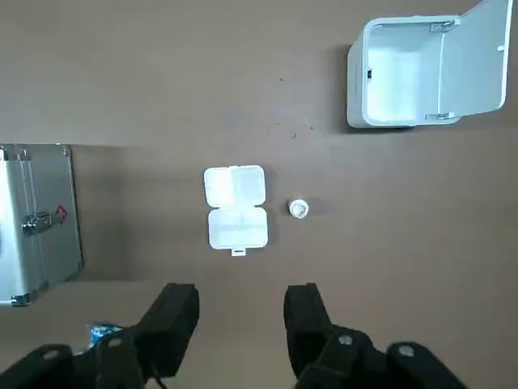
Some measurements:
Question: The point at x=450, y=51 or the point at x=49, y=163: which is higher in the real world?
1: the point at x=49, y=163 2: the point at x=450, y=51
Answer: 2

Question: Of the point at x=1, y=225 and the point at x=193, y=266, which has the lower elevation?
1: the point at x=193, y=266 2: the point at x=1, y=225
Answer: 1

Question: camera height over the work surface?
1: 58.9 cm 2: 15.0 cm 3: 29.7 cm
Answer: 1

